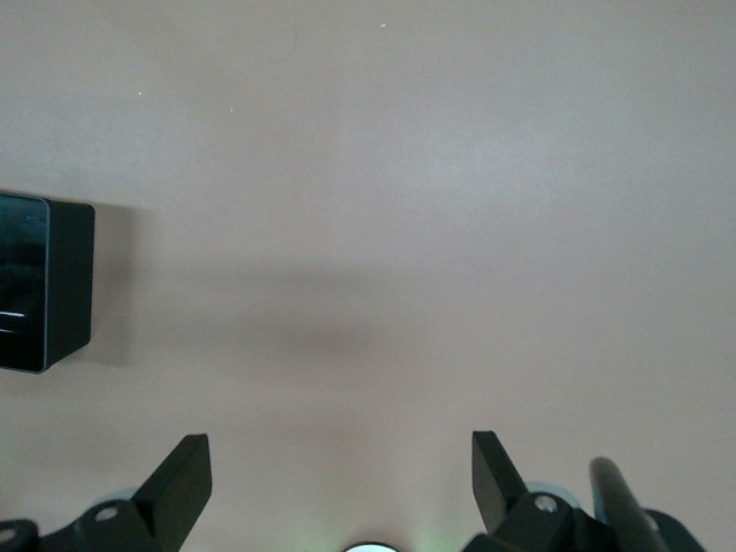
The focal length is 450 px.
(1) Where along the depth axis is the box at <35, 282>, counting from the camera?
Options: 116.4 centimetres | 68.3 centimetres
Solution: 68.3 centimetres
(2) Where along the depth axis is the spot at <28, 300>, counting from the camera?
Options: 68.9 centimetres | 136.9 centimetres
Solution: 68.9 centimetres
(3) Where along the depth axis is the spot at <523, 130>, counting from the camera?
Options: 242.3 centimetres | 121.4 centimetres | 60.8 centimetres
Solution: 60.8 centimetres
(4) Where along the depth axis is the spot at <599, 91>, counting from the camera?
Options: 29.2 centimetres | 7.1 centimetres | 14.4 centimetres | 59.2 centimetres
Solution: 59.2 centimetres
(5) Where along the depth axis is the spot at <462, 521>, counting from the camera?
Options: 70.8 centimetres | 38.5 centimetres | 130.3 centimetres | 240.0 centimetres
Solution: 70.8 centimetres
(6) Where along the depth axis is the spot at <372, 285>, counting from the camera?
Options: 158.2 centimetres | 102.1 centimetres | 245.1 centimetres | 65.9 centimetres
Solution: 65.9 centimetres
